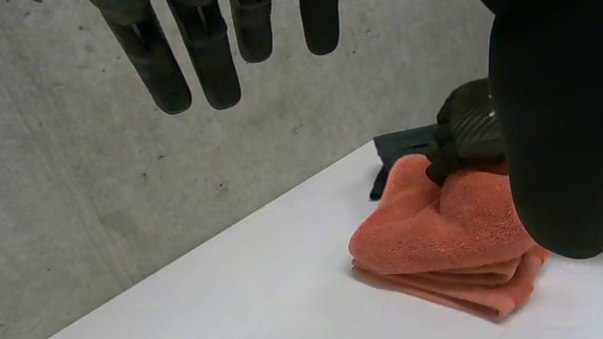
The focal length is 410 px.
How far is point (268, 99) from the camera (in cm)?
80.5
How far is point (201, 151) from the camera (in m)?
0.721
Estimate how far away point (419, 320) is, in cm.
37.1
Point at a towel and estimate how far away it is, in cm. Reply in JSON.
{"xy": [451, 245], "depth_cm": 36.2}
